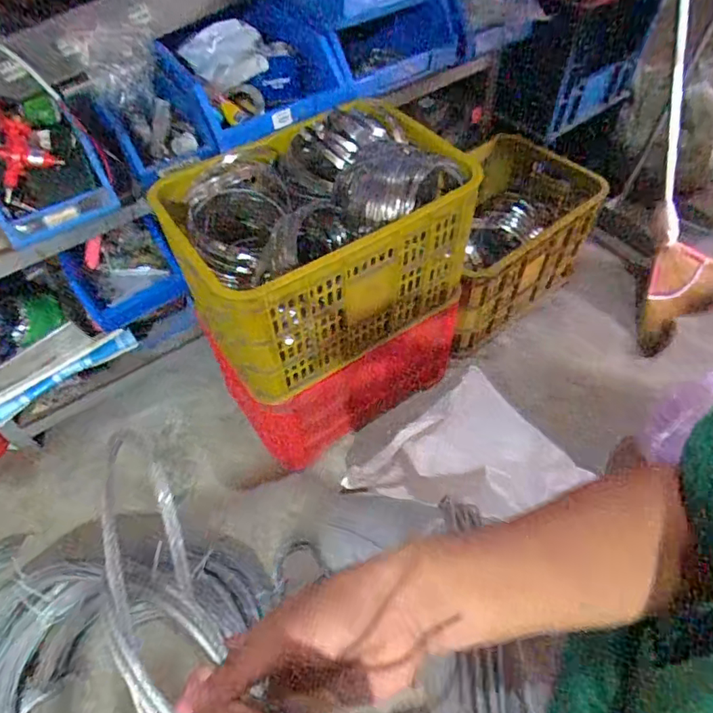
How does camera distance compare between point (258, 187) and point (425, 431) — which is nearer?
point (258, 187)

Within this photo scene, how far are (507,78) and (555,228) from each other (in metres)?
0.467

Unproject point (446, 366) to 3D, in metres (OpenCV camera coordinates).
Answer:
(0.242, 0.026, 1.439)

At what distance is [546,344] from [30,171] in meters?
1.269

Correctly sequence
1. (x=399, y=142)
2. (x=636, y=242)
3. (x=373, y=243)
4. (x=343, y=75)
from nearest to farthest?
(x=373, y=243)
(x=399, y=142)
(x=343, y=75)
(x=636, y=242)

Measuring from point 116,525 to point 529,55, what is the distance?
59.18 inches

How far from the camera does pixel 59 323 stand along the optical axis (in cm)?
119.3

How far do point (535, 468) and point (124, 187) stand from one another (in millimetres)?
1024

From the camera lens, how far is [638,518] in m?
0.356

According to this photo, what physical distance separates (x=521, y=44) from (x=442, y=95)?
243mm

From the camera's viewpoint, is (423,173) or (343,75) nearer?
(423,173)

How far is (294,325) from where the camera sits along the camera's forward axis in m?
0.905

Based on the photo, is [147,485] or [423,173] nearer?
[423,173]

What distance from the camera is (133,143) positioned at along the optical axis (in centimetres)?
97.9

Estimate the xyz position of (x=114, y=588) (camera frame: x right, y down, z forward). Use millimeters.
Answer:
(-490, 468, 1063)

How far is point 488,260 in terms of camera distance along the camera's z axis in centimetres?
144.9

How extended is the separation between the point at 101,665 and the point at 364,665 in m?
0.989

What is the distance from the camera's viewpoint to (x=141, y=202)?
1.042 metres

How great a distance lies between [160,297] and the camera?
3.783 feet

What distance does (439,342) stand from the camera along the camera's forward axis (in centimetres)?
138.3

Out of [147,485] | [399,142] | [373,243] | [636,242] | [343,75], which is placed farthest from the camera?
[636,242]

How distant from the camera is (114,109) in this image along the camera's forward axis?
39.16 inches

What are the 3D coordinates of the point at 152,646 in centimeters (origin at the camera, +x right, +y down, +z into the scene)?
(-39.7, 56.4, 103.2)
